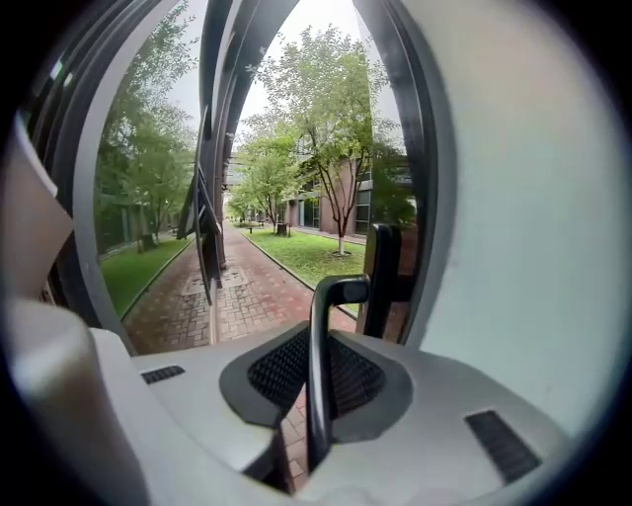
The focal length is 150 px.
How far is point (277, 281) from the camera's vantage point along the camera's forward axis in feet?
9.065

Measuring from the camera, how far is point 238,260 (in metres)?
3.902

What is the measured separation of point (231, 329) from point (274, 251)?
3459 millimetres

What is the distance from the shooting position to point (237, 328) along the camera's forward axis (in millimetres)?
1475

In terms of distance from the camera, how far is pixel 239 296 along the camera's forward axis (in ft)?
6.995

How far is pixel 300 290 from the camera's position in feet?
8.040

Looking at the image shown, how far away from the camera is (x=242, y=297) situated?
6.955 ft

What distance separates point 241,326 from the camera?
4.971 feet

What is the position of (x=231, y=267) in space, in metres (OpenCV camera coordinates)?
(-2.073, 0.429, 3.347)

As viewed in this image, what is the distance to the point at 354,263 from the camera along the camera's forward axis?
368.2 centimetres

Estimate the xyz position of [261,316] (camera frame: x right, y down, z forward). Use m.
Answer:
(-0.698, 0.856, 1.737)
